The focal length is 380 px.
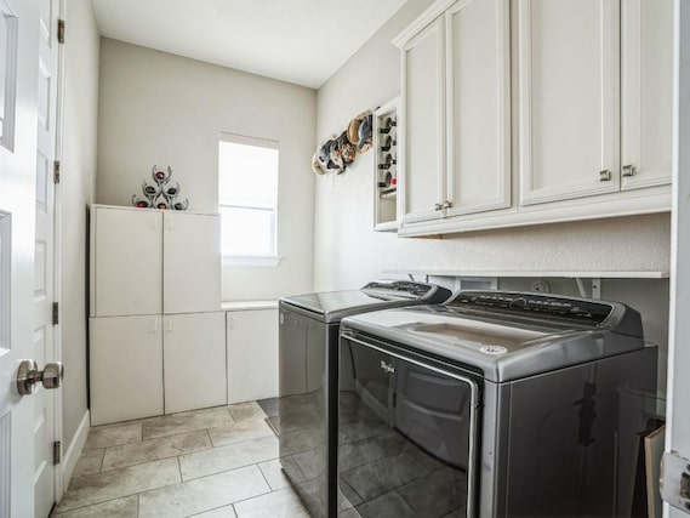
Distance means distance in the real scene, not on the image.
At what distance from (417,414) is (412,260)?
1479 mm

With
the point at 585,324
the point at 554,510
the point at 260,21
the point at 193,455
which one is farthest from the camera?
the point at 260,21

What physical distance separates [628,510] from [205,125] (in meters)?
3.75

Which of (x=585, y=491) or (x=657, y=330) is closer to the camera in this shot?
(x=585, y=491)

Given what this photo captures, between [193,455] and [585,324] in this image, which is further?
[193,455]

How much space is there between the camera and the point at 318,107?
3934mm

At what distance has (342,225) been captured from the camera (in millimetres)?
3391

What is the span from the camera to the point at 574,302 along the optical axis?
1314mm

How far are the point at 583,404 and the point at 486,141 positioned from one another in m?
1.01

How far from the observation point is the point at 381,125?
2416 mm

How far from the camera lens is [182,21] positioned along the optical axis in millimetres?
2861

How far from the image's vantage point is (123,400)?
284 cm

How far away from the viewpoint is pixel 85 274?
2748mm

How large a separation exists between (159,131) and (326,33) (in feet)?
5.43

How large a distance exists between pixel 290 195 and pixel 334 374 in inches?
100

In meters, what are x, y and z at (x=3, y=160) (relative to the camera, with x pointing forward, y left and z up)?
(0.67, 0.61, 0.17)

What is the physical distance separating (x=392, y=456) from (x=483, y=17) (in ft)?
5.64

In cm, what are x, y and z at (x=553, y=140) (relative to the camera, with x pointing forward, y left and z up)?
(127, -71, 40)

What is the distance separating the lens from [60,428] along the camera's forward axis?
193 cm

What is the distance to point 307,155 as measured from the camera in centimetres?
394

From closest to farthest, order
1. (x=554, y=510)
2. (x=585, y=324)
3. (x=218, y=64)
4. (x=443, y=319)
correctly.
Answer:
1. (x=554, y=510)
2. (x=585, y=324)
3. (x=443, y=319)
4. (x=218, y=64)

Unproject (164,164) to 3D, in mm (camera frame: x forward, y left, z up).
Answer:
(3314, 1584, 829)

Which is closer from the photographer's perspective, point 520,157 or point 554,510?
point 554,510
